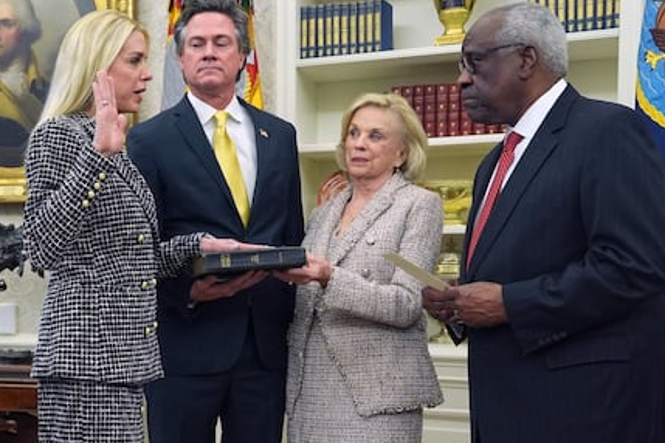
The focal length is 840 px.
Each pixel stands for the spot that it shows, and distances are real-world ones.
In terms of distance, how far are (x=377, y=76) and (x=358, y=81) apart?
9 centimetres

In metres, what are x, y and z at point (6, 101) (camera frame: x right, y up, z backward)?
(-1.51, 0.56, -3.87)

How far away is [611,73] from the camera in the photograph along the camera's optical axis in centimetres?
317

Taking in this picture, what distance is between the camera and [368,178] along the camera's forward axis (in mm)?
2313

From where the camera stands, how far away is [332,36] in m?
3.26

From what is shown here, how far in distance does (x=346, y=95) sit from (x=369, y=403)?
5.76 feet

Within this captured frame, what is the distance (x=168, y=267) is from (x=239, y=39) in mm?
656

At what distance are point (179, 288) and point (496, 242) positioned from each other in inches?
33.2

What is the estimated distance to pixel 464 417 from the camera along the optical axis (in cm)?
326

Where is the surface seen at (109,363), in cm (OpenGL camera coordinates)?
(-48, -30, -181)

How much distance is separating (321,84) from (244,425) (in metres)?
1.81

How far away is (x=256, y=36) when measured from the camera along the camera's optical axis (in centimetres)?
360

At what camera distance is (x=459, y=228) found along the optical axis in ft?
10.0

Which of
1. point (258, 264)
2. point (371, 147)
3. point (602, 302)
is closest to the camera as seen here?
point (602, 302)

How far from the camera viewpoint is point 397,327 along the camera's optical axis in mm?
2129

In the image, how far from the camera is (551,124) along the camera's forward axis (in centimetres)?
170

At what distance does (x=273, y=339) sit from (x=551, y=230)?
2.74 ft

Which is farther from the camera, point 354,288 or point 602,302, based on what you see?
point 354,288

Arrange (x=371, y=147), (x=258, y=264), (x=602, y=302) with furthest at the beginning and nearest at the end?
(x=371, y=147), (x=258, y=264), (x=602, y=302)

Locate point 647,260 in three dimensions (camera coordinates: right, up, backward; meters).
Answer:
(0.59, -0.07, -1.56)

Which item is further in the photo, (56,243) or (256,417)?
(256,417)

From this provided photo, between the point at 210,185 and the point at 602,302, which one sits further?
the point at 210,185

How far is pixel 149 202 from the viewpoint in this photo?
1.93 metres
